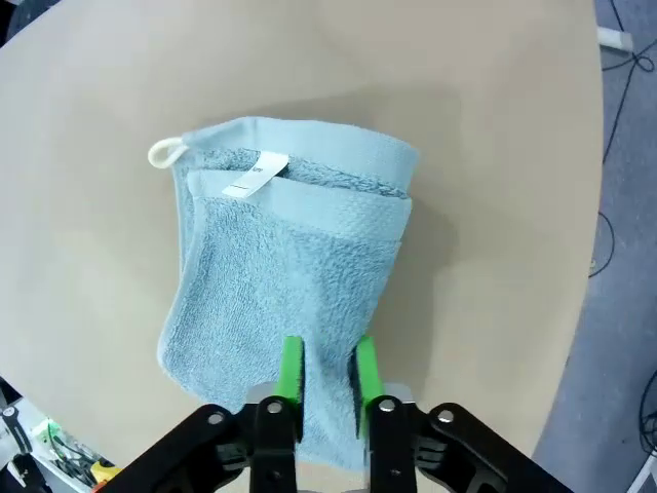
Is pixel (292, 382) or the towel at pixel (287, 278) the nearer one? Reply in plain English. Should be pixel (292, 382).
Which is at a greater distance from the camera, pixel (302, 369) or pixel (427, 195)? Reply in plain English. Pixel (427, 195) is further.
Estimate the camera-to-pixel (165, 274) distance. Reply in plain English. Estimated at 27 cm.
